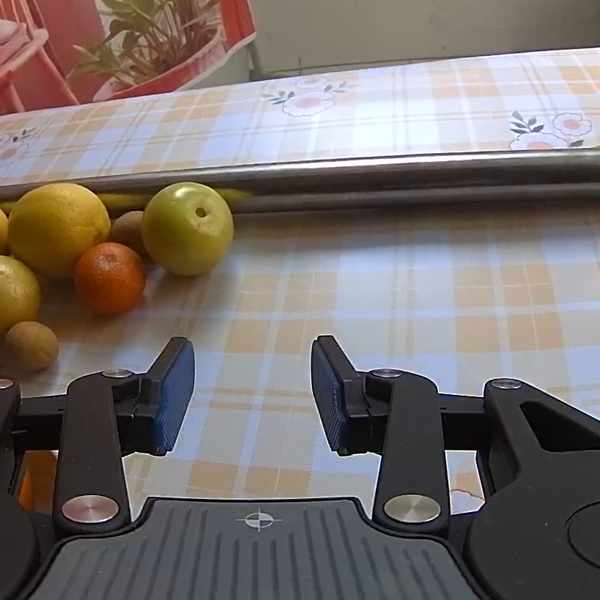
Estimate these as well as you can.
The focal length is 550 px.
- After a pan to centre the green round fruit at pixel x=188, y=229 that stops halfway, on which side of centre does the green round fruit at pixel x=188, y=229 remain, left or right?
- Left
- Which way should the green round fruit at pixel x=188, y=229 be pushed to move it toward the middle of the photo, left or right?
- Right
